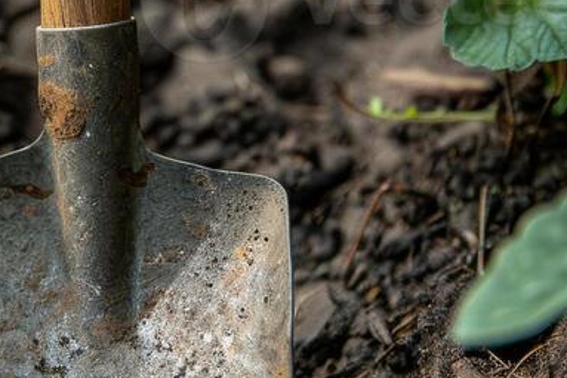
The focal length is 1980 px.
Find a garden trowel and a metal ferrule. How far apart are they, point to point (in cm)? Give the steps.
Garden trowel: at (88, 212), depth ≈ 63.0 cm
Metal ferrule: at (96, 159), depth ≈ 63.1 cm
Gap across the image ≈ 1.7 cm
Depth gap = 63.1 − 63.0 = 0.1 cm
Total distance = √(gap across the image² + depth gap²) = √(1.7² + 0.1²) = 1.7 cm
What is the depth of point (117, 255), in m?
0.628
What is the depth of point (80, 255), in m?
0.628
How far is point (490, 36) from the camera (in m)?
0.624
